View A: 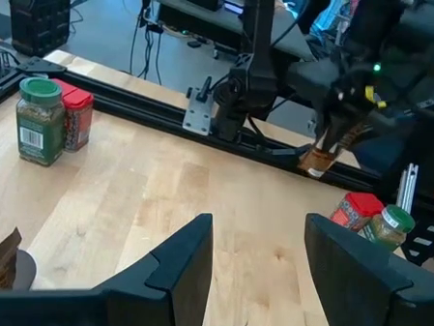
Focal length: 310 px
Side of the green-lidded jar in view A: left.
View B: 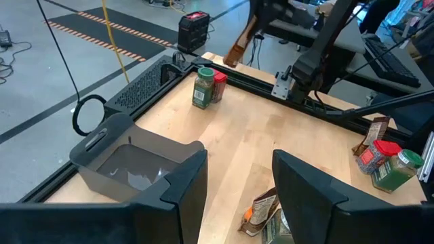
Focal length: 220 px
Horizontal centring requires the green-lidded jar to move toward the left.
